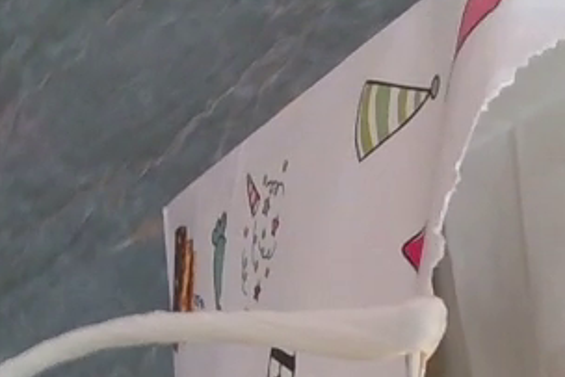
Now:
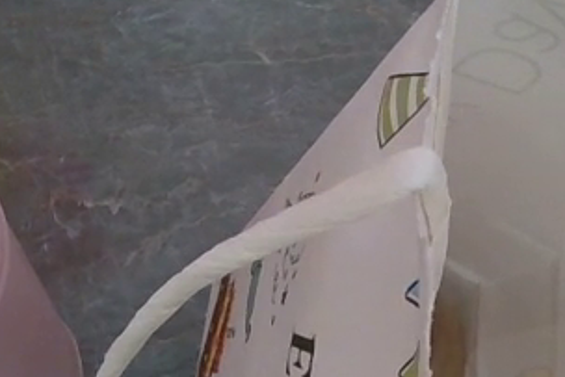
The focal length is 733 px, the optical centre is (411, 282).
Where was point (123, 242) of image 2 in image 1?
out of view
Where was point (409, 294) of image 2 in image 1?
moved
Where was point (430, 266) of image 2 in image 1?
moved
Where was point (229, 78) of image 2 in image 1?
out of view
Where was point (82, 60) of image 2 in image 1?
out of view
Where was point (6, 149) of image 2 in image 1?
out of view
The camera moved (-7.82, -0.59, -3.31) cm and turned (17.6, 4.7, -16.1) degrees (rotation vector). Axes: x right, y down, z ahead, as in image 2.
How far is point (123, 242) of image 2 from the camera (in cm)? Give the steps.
Match in image 1: out of view, so can't triangulate
Depth ≈ 38.8 cm
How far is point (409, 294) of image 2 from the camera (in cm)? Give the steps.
Match in image 1: it moved, so can't triangulate
Depth ≈ 9.3 cm
